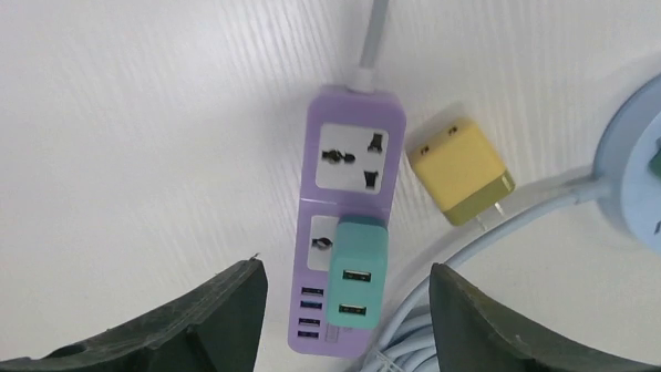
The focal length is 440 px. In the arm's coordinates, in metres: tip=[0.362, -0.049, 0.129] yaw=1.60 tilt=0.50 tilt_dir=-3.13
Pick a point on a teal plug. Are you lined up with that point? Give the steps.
Teal plug: at (360, 250)
Where the gripper would land: (351, 191)
Error right in the image ≈ 0.005 m
Error up in the image ≈ -0.015 m
Image right, in the arm's axes = (cos(yaw), sin(yaw)) = (cos(1.60), sin(1.60)) = (-0.029, 1.000)
Image up, in the arm's axes = (-sin(yaw), cos(yaw)) = (-1.000, -0.029)
Move = error right × image right + error up × image up = 0.005 × (-0.029, 1.000) + (-0.015) × (-1.000, -0.029) = (0.015, 0.005) m
New position = tip + move = (0.362, -0.049) + (0.015, 0.005) = (0.377, -0.044) m
Length of the move = √(0.015² + 0.005²) = 0.016 m
Lined up (within 0.02 m)? 0.016 < 0.02, so yes
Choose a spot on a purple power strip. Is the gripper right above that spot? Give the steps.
Purple power strip: at (343, 109)
Where the gripper would land: (351, 191)
Error right in the image ≈ -0.004 m
Error up in the image ≈ 0.043 m
Image right, in the arm's axes = (cos(yaw), sin(yaw)) = (cos(1.60), sin(1.60)) = (-0.029, 1.000)
Image up, in the arm's axes = (-sin(yaw), cos(yaw)) = (-1.000, -0.029)
Move = error right × image right + error up × image up = -0.004 × (-0.029, 1.000) + 0.043 × (-1.000, -0.029) = (-0.043, -0.005) m
New position = tip + move = (0.362, -0.049) + (-0.043, -0.005) = (0.319, -0.054) m
Length of the move = √((-0.043)² + (-0.005)²) = 0.043 m
Lined up (within 0.02 m)? 0.043 ≥ 0.02, so no
